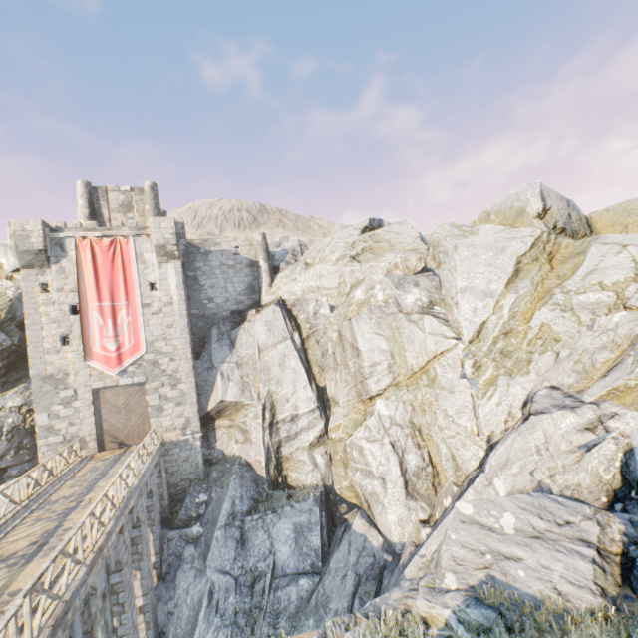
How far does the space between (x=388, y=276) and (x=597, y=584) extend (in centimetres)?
1651

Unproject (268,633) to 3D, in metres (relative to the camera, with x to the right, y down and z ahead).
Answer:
(-2.27, 14.21, 14.41)

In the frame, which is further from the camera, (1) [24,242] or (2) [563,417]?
(1) [24,242]

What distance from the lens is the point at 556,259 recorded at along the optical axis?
16.5 meters

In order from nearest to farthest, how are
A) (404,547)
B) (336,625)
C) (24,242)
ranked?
(336,625) → (404,547) → (24,242)

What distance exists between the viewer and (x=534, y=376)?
44.4 feet

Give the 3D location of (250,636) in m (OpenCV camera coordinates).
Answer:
(-3.10, 14.42, 14.48)

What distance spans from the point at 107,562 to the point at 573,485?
1410 cm

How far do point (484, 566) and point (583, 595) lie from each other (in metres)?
1.63

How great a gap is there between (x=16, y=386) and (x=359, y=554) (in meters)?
22.7

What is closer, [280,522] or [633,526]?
[633,526]

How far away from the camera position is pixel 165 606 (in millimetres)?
16094

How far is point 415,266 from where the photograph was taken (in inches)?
872

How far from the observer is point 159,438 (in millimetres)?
20328

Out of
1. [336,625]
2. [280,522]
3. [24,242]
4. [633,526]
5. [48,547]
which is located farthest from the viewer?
[24,242]

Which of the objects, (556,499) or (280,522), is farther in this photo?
(280,522)

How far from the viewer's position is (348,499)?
18.0m

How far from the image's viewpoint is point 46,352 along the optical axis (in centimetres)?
1941

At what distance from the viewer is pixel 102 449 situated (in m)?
20.0

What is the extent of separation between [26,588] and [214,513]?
1358cm

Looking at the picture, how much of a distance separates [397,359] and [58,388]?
20.4m

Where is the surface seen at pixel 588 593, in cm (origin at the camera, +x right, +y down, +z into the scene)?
(504, 513, 596)

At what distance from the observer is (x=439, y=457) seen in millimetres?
14914
